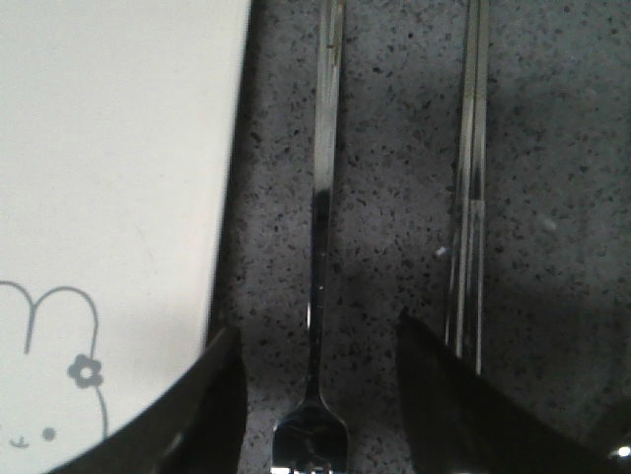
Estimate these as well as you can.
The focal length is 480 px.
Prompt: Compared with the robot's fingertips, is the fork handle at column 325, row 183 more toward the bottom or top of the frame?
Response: Top

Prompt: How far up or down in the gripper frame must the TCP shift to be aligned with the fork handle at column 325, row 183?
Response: 1.0 in up

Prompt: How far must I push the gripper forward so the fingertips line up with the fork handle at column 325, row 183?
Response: 2.6 in

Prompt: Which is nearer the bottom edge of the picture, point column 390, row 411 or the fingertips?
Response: Point column 390, row 411

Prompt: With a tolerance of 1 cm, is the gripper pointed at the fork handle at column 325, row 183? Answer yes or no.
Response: No

